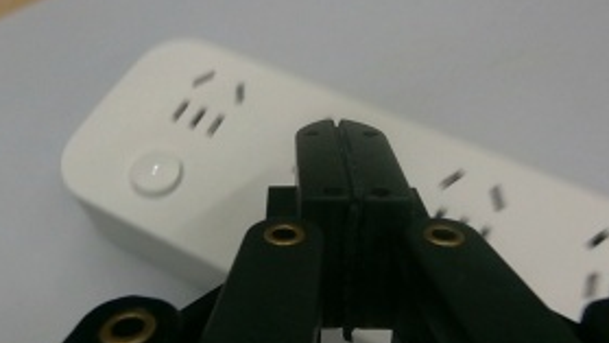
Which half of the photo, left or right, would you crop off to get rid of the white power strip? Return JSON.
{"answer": "left"}
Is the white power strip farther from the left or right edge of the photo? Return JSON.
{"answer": "right"}
